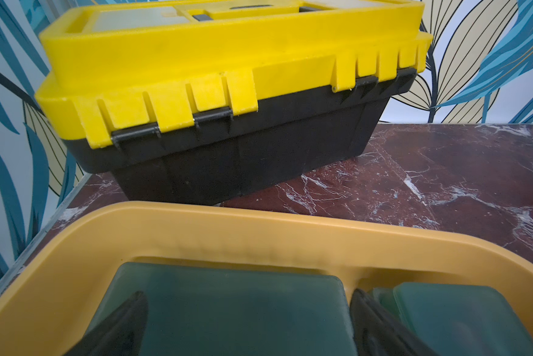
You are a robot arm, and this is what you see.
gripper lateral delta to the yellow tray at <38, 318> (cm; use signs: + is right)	-14.3
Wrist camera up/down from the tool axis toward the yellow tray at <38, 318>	down
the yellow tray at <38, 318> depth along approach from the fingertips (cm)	2.3
